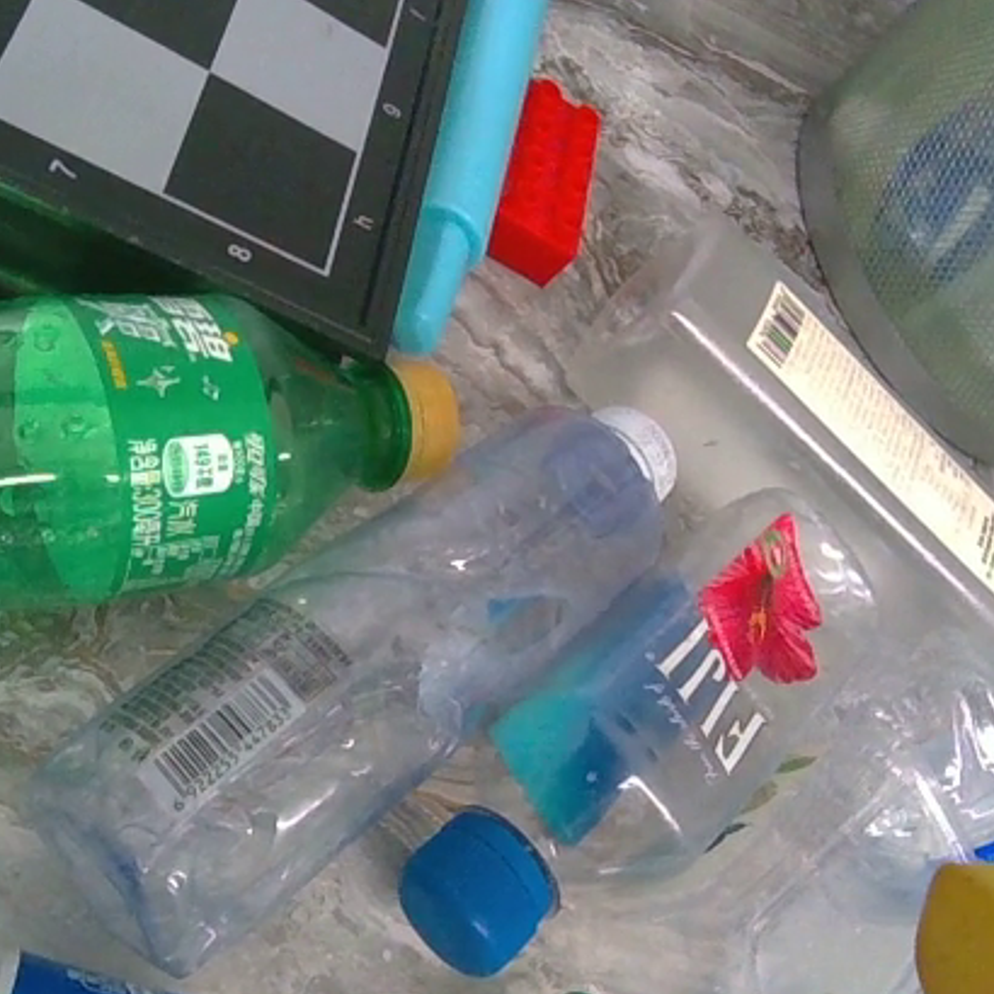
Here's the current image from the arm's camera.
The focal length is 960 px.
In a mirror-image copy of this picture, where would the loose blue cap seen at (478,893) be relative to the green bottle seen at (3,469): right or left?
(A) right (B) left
B

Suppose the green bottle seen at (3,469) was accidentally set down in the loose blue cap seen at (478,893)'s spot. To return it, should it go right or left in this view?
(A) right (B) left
B

